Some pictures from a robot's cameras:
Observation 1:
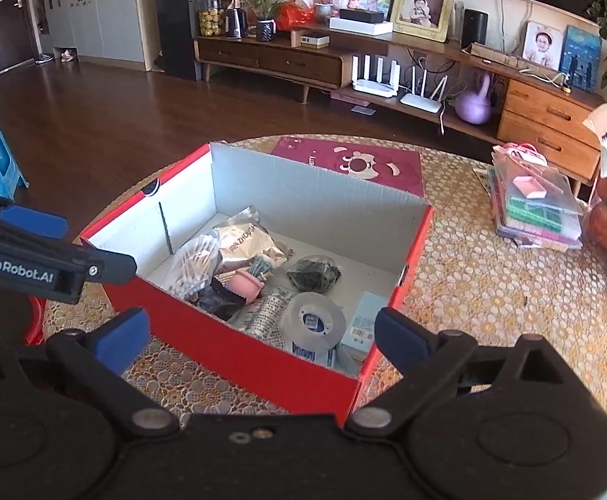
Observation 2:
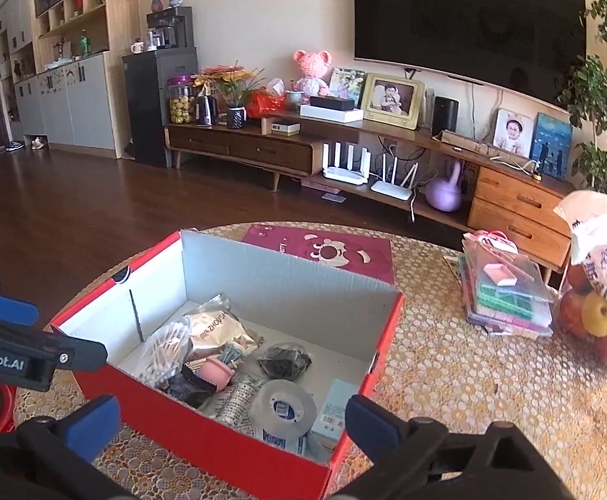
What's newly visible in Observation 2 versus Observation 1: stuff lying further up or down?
Up.

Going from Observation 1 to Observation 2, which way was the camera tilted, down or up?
Up.

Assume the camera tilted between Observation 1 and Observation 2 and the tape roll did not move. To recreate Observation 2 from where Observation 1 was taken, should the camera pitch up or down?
Up.

